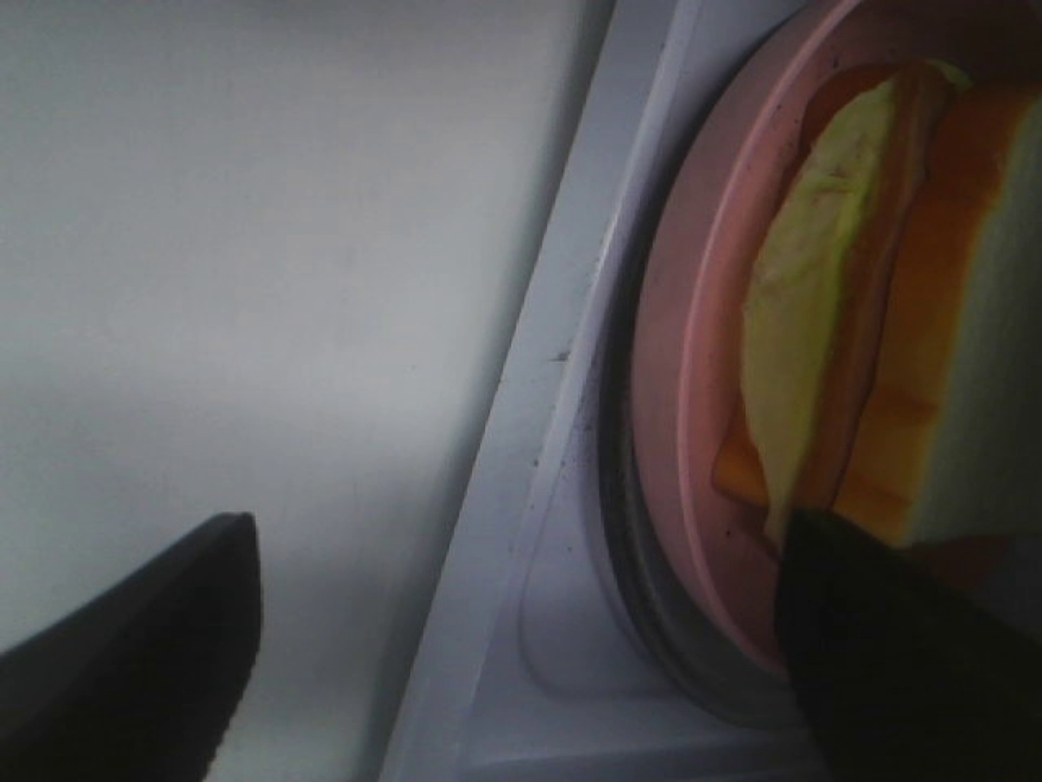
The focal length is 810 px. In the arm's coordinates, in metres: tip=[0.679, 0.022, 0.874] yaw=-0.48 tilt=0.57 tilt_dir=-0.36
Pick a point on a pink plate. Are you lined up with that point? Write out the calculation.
Pink plate: at (718, 212)
Where the gripper would land: (269, 363)
Offset right in the image ≈ 0.078 m
Offset up in the image ≈ 0.044 m
Image right, in the arm's axes = (cos(yaw), sin(yaw)) = (cos(-0.48), sin(-0.48)) = (0.887, -0.462)
Image up, in the arm's axes = (-sin(yaw), cos(yaw)) = (0.462, 0.887)
Move = offset right × image right + offset up × image up = 0.078 × (0.887, -0.462) + 0.044 × (0.462, 0.887) = (0.090, 0.003) m
Goal = tip + move = (0.679, 0.022) + (0.090, 0.003) = (0.769, 0.025) m
Length of the move = √(0.090² + 0.003²) = 0.090 m
Lined up (within 0.02 m)? 0.090 ≥ 0.02, so no
